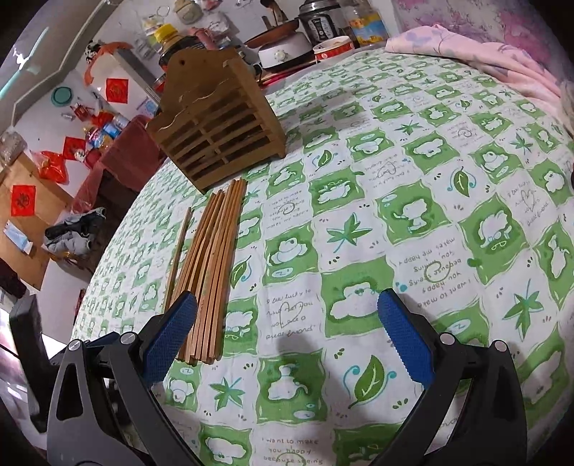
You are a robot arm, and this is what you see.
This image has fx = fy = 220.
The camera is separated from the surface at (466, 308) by 8.1 cm.
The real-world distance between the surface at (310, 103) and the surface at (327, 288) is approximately 32.9 cm.
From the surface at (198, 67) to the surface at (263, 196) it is 20.7 cm.
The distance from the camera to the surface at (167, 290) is 20.6 cm.
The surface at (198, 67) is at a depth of 21.9 cm.
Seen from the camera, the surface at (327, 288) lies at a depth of 13.1 cm.
